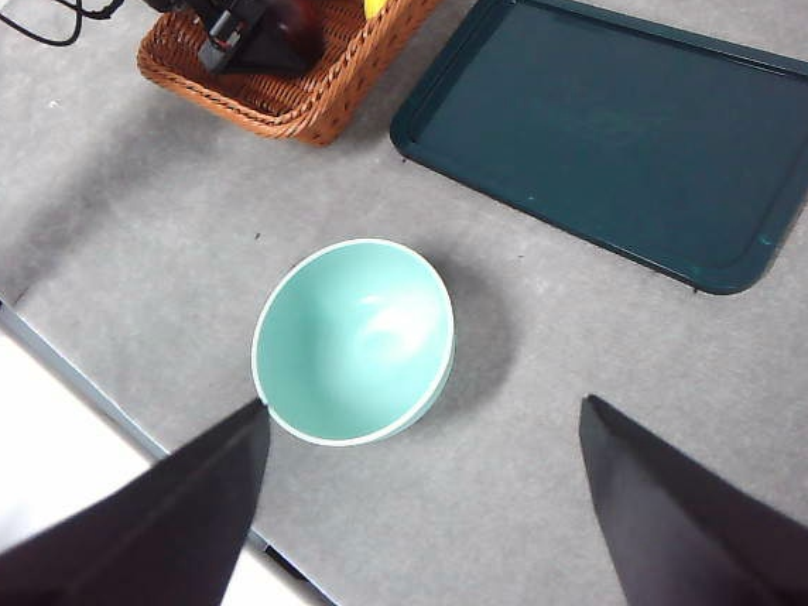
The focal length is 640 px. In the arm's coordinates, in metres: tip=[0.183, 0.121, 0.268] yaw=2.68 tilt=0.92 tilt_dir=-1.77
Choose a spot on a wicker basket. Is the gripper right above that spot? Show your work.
Wicker basket: pixel (310, 108)
Spot straight below the gripper: (575, 546)
Error right in the picture: about -0.138 m
Error up in the picture: about 0.265 m
Picture right, in the arm's axes = (cos(yaw), sin(yaw)) = (cos(2.68), sin(2.68)) = (-0.895, 0.445)
Picture up, in the arm's axes = (-sin(yaw), cos(yaw)) = (-0.445, -0.895)
Move = error right * picture right + error up * picture up = -0.138 * (-0.895, 0.445) + 0.265 * (-0.445, -0.895) = (0.006, -0.299) m
New position = tip + move = (0.183, 0.121) + (0.006, -0.299) = (0.189, -0.178) m
Distance to move = sqrt(0.006^2 + (-0.299)^2) = 0.299 m
Lined up (within 0.02 m)? 0.299 >= 0.02, so no
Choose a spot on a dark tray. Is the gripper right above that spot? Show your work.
Dark tray: pixel (671, 146)
Spot straight below the gripper: (575, 546)
Error right in the picture: about 0.085 m
Error up in the picture: about 0.229 m
Picture right, in the arm's axes = (cos(yaw), sin(yaw)) = (cos(2.68), sin(2.68)) = (-0.895, 0.445)
Picture up, in the arm's axes = (-sin(yaw), cos(yaw)) = (-0.445, -0.895)
Move = error right * picture right + error up * picture up = 0.085 * (-0.895, 0.445) + 0.229 * (-0.445, -0.895) = (-0.178, -0.167) m
New position = tip + move = (0.183, 0.121) + (-0.178, -0.167) = (0.005, -0.046) m
Distance to move = sqrt((-0.178)^2 + (-0.167)^2) = 0.244 m
Lined up (within 0.02 m)? 0.244 >= 0.02, so no
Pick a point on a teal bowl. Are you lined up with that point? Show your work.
Teal bowl: pixel (353, 331)
Spot straight below the gripper: (575, 546)
Error right in the picture: about -0.125 m
Error up in the picture: about 0.128 m
Picture right, in the arm's axes = (cos(yaw), sin(yaw)) = (cos(2.68), sin(2.68)) = (-0.895, 0.445)
Picture up, in the arm's axes = (-sin(yaw), cos(yaw)) = (-0.445, -0.895)
Move = error right * picture right + error up * picture up = -0.125 * (-0.895, 0.445) + 0.128 * (-0.445, -0.895) = (0.055, -0.170) m
New position = tip + move = (0.183, 0.121) + (0.055, -0.170) = (0.238, -0.049) m
Distance to move = sqrt(0.055^2 + (-0.170)^2) = 0.179 m
Lined up (within 0.02 m)? 0.179 >= 0.02, so no
